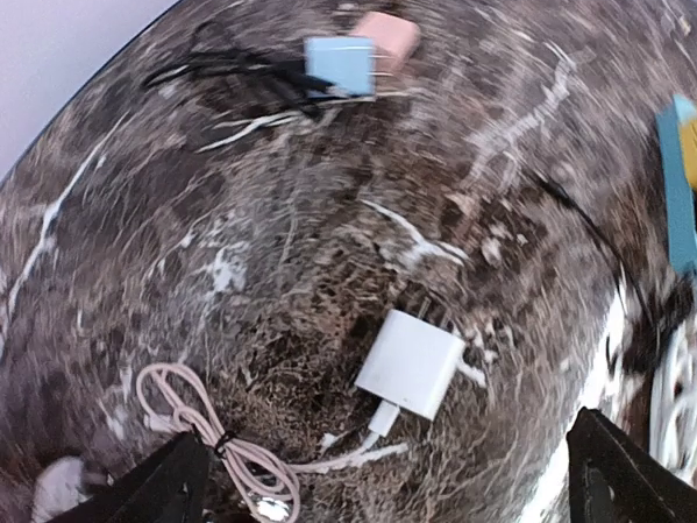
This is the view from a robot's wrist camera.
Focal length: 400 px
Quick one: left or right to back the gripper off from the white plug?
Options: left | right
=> left
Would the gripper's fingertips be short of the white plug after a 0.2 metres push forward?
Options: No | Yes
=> No
